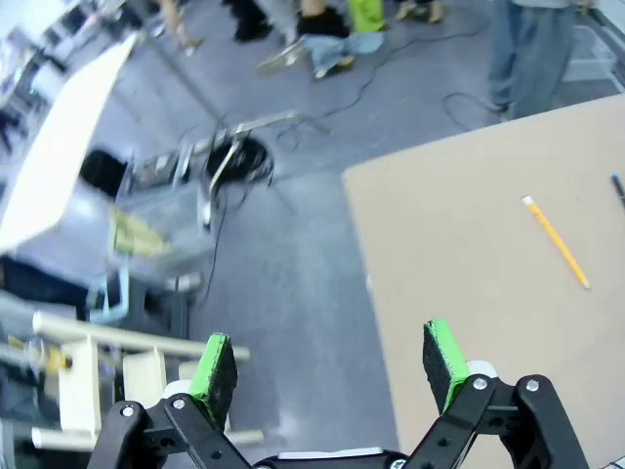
Question: which one closer to camera, the spot at (547,398) or the spot at (82,205)?
Answer: spot at (547,398)

Question: Quick sanity check: the spot at (302,133) more than 400 cm out from the camera? Return a boolean.
Answer: False

Question: Which is further into the scene, the spot at (293,430) or the spot at (414,32)?
Answer: spot at (414,32)

Question: What's the camera's distance to the spot at (266,137)? (Unit: cm)
Answer: 200

Question: How far is the spot at (64,297) from me, looking through this camera? (Unit: cm)
Answer: 156

